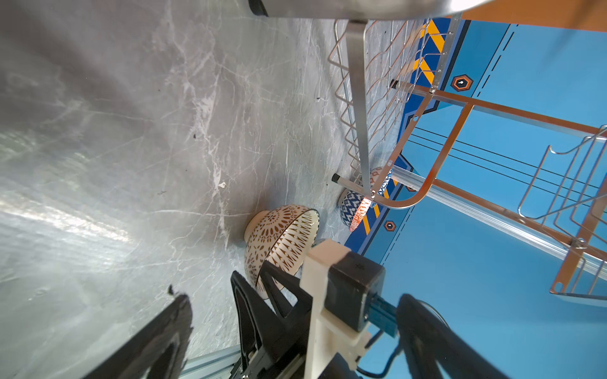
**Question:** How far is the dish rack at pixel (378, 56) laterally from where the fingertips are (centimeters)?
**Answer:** Approximately 13.8 cm to the right.

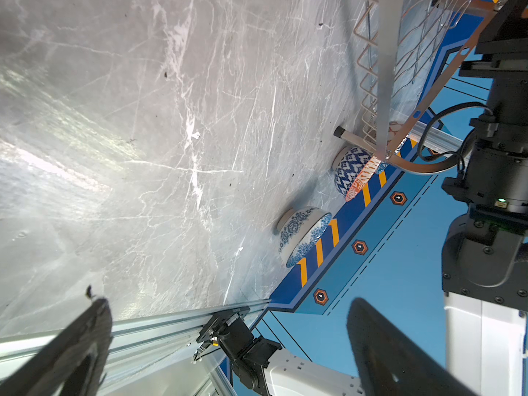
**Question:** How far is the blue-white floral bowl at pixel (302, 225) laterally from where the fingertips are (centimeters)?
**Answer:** Approximately 12.0 cm to the right.

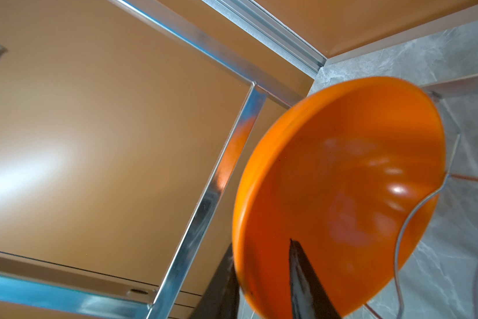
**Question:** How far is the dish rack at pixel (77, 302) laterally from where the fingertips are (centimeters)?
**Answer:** Approximately 10.2 cm to the left.

